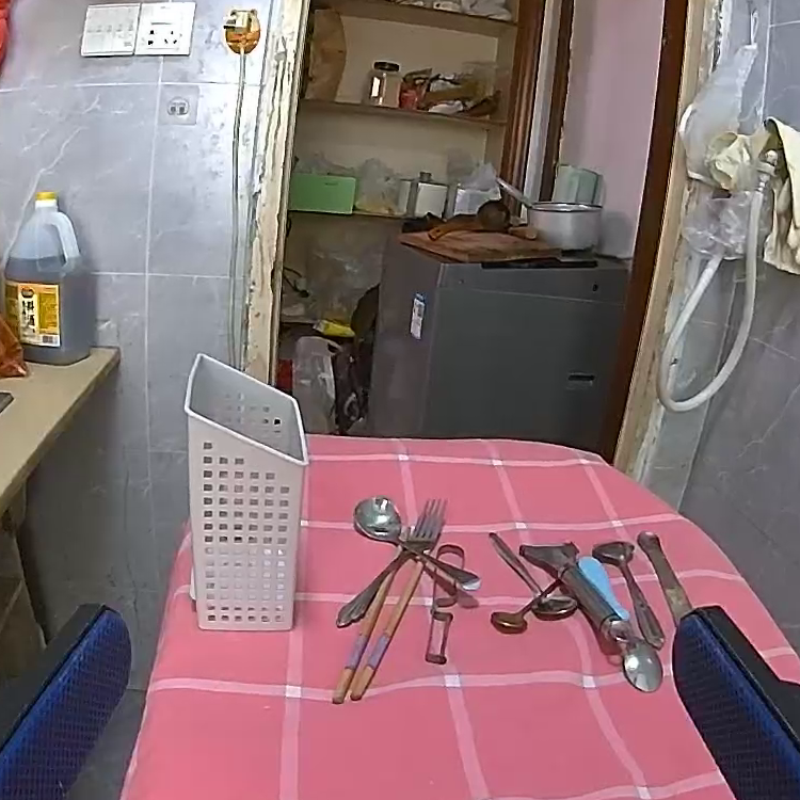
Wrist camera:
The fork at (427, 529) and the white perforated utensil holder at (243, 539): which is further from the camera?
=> The fork
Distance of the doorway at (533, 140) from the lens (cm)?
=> Approximately 208.3 centimeters
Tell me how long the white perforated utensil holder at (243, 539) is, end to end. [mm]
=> Approximately 189 millimeters
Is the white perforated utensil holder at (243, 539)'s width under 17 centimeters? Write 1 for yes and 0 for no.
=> 1
